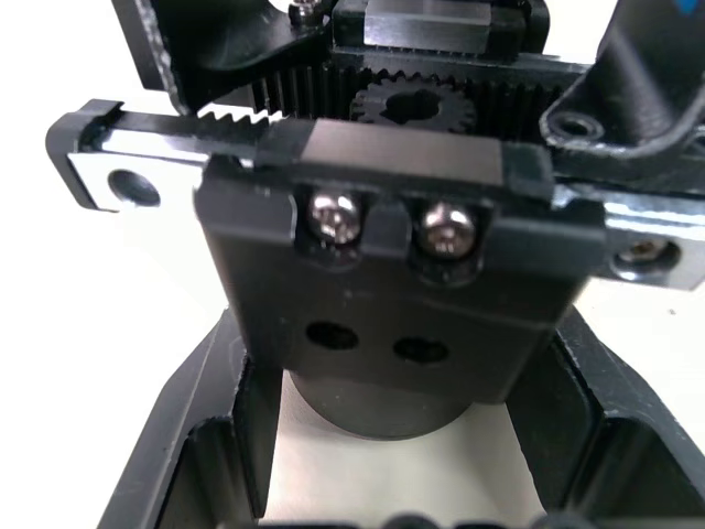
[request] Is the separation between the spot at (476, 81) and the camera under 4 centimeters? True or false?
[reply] False.
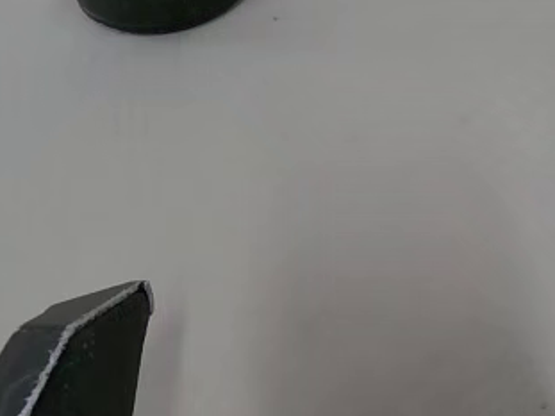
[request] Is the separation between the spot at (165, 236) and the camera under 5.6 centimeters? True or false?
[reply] False.
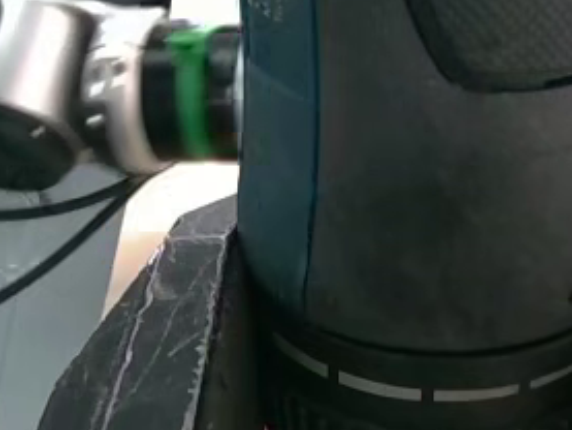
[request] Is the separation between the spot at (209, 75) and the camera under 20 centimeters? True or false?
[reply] False.
